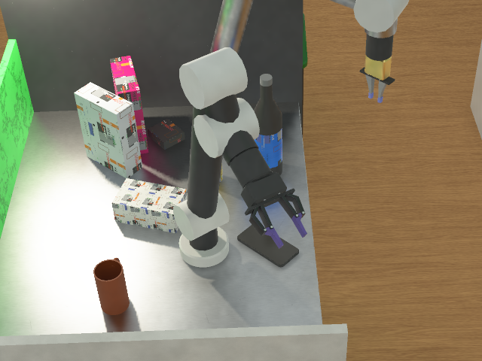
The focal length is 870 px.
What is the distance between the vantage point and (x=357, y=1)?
6.281ft

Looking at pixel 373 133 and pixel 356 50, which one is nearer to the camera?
pixel 373 133

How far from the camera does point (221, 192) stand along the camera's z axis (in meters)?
2.257

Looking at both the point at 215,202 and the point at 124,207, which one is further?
the point at 124,207

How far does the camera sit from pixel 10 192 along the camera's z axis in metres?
2.273

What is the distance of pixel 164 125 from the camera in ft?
7.976

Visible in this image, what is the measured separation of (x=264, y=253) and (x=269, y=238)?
0.051 meters

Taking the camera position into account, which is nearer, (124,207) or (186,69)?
(186,69)

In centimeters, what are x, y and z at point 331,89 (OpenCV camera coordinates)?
(42.4, -42.4, 408.1)

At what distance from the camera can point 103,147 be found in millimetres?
2298

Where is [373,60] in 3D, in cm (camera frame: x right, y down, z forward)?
(30.8, -28.0, 203.7)

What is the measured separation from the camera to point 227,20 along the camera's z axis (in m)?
2.145

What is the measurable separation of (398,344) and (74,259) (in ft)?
4.391

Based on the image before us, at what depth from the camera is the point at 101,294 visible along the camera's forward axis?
193.0 centimetres

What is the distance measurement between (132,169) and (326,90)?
1.933 m

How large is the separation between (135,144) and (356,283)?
1.244 meters

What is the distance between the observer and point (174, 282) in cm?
203.5
